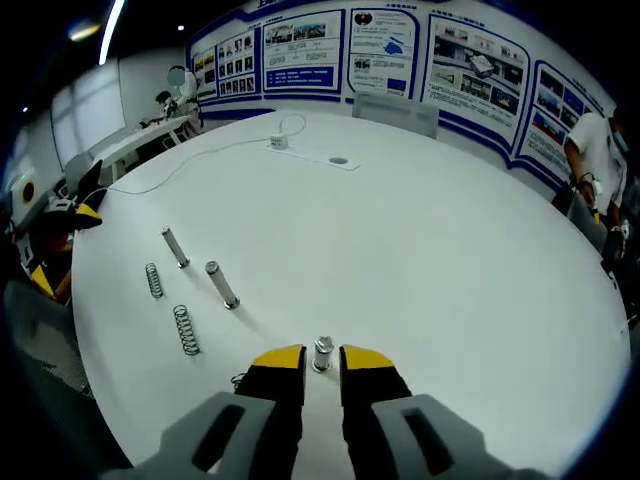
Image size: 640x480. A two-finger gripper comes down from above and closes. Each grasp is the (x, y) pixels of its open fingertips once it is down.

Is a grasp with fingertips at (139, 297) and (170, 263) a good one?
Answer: No

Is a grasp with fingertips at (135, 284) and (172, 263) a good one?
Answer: No

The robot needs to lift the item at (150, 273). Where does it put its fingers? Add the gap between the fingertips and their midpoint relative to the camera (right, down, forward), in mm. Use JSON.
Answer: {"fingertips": [[144, 287], [166, 273]], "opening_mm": 38, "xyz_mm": [-207, 40, 197]}

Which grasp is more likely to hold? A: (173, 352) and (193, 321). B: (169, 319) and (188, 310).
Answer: B

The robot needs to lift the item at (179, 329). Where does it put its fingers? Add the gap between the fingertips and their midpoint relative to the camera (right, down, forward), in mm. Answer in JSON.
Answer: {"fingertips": [[168, 339], [197, 331]], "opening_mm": 36, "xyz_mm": [-136, 85, 158]}

